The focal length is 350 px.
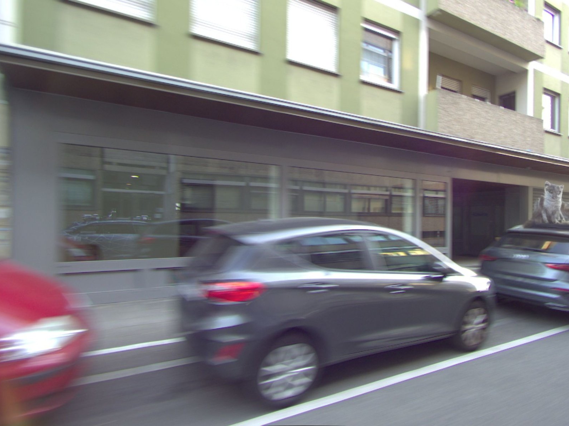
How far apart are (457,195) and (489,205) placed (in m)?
1.34

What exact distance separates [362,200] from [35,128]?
1141 centimetres

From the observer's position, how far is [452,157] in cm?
932

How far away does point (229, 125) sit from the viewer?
6.48m

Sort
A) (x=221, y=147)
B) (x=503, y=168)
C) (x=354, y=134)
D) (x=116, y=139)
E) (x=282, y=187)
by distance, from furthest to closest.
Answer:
(x=503, y=168) > (x=354, y=134) > (x=282, y=187) > (x=221, y=147) > (x=116, y=139)

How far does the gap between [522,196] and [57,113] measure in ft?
43.1

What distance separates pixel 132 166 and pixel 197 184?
6286 millimetres

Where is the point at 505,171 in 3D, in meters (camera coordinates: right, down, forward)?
(6.93, -1.23, 10.57)

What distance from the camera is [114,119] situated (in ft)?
18.3

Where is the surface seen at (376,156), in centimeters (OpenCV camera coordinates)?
(214, -128, 809)

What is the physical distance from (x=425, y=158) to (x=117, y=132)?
23.0 feet

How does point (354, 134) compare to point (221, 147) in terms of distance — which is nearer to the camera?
point (221, 147)

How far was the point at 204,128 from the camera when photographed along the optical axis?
6169mm

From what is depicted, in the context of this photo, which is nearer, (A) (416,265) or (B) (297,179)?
(A) (416,265)

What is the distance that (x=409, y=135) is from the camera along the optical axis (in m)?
7.34

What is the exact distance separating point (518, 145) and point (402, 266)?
9.22m

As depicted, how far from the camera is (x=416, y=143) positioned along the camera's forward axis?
8.20 meters

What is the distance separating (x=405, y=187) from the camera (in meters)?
8.78

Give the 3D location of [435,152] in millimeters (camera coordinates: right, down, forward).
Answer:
(3991, -1533, 9042)

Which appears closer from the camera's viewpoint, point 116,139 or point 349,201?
point 116,139

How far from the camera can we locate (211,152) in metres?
6.29

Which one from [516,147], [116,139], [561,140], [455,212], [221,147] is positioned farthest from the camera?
[455,212]

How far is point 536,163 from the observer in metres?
10.7
